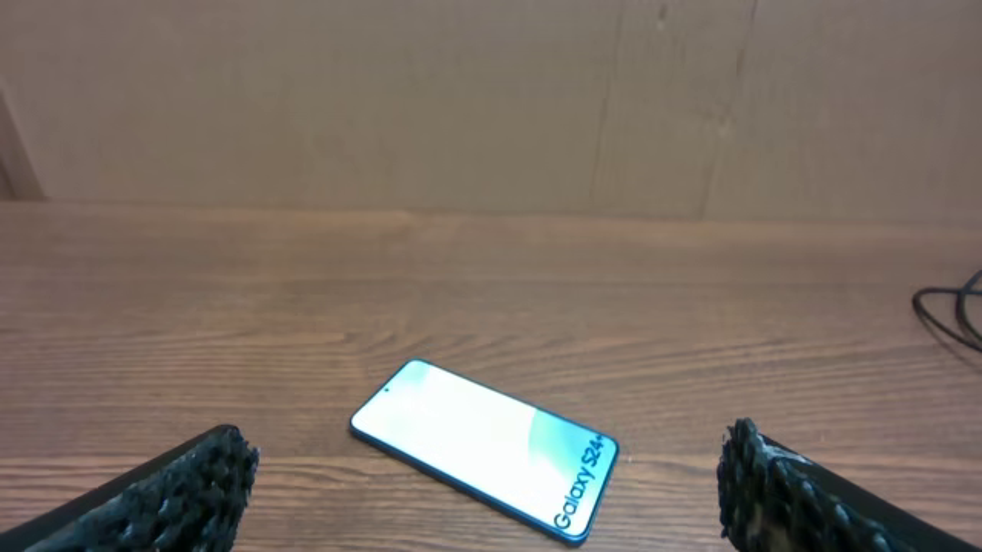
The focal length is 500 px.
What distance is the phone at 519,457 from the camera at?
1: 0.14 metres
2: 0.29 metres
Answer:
2
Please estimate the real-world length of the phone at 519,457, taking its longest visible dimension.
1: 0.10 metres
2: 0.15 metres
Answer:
2
